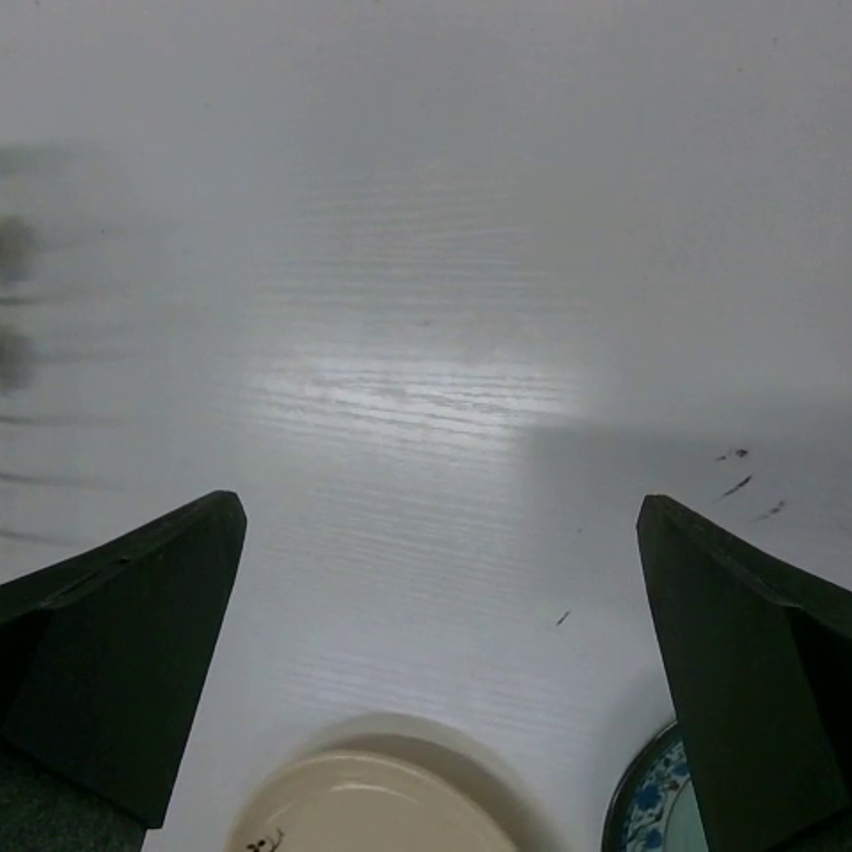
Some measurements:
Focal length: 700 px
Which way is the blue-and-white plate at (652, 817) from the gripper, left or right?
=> right
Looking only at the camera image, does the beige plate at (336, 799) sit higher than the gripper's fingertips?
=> no
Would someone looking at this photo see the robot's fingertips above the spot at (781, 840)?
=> yes
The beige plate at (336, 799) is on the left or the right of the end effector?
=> left
